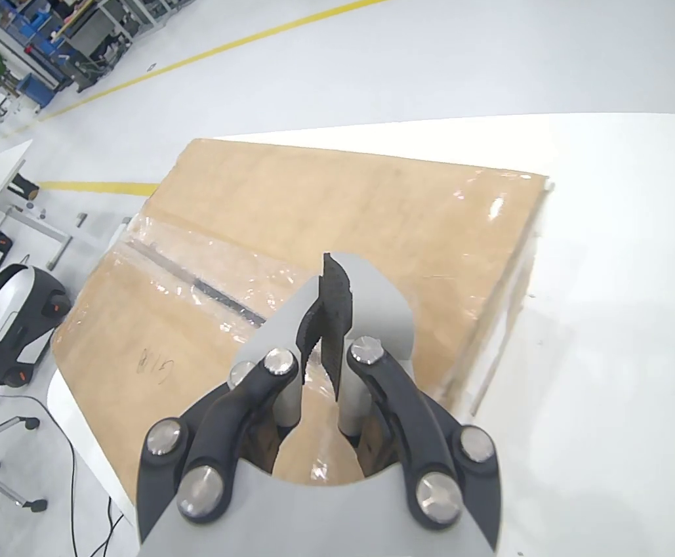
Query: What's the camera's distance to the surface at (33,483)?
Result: roughly 126 cm
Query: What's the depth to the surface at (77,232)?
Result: roughly 160 cm
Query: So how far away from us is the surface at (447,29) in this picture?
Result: roughly 145 cm
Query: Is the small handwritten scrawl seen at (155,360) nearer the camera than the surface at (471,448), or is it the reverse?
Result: the surface at (471,448)
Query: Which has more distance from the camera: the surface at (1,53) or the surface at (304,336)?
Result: the surface at (1,53)
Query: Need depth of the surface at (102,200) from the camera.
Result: roughly 215 cm
